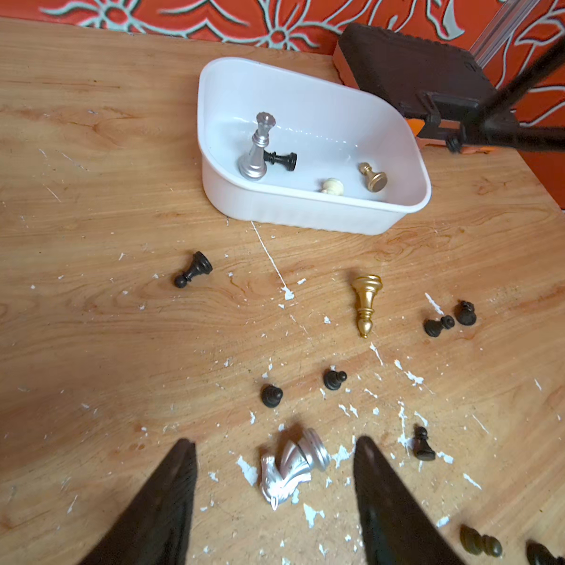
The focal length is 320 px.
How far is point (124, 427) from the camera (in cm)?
21.7
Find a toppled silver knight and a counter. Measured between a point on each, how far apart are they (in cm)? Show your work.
Toppled silver knight: pixel (294, 465), depth ≈ 22.2 cm
Counter: pixel (12, 318), depth ≈ 22.5 cm
Offset across the image ≈ 22.2 cm
Depth offset = 22.5 - 22.2 = 0.3 cm
Total distance = sqrt(offset across the image^2 + depth offset^2) = sqrt(22.2^2 + 0.3^2) = 22.2 cm
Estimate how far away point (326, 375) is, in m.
0.28
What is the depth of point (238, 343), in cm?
26.7
